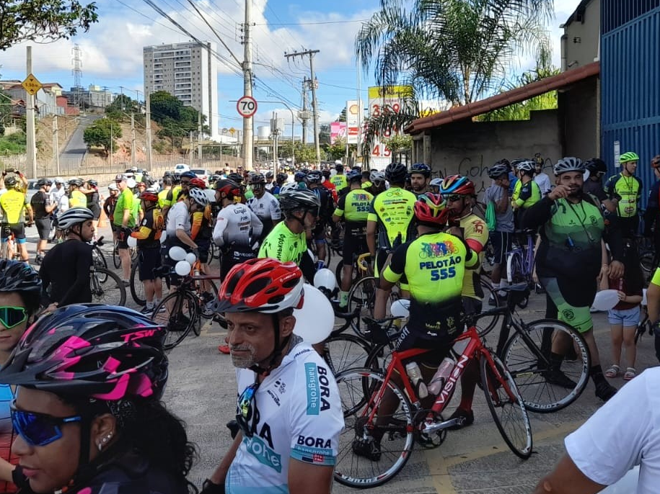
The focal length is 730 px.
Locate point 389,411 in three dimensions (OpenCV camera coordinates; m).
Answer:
(0.40, 1.10, 5.05)

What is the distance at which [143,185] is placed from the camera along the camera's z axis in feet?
59.2

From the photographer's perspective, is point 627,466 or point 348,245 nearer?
point 627,466

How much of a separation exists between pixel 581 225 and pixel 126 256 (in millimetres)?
8741

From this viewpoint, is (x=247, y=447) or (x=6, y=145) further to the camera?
(x=6, y=145)

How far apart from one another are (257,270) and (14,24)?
238 inches

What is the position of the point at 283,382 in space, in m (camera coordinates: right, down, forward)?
(-0.16, 0.44, 2.44)

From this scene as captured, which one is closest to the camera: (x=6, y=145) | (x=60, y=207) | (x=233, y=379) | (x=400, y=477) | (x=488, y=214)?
(x=400, y=477)

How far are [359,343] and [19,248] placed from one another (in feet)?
30.6

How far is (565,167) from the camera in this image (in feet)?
21.6

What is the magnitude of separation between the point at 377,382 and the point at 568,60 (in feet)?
60.5

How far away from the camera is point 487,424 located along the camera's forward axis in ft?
19.9

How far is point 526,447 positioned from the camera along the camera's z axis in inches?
208

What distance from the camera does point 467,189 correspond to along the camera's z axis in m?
6.50

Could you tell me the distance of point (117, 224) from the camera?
12983 mm

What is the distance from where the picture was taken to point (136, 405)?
1802 mm

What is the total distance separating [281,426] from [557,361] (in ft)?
14.8

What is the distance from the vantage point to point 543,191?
38.9 ft

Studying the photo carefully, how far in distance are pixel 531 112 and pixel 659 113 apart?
556 cm

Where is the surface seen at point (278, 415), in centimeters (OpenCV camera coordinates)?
(-17, 54, 237)

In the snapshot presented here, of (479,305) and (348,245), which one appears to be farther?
(348,245)

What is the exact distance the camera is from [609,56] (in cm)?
1410

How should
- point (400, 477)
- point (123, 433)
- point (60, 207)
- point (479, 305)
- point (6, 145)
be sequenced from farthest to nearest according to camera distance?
point (6, 145) > point (60, 207) > point (479, 305) > point (400, 477) > point (123, 433)
